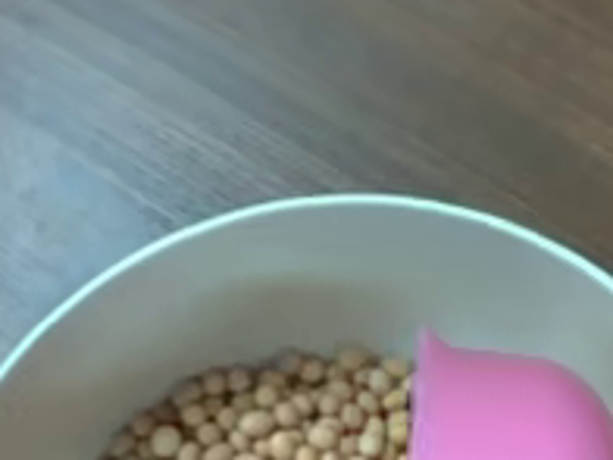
If I'm looking through this camera, how far away is the spot at (611, 330)?
Options: 141 millimeters | 205 millimeters
-> 205 millimeters
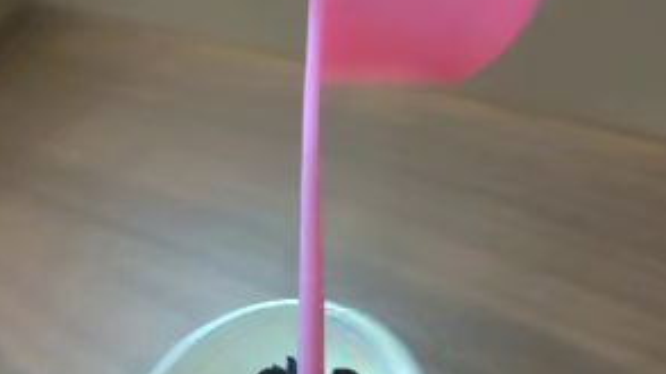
If I'm looking through this camera, how far away is the spot at (517, 107)?
Options: 1321 millimeters | 605 millimeters
-> 605 millimeters
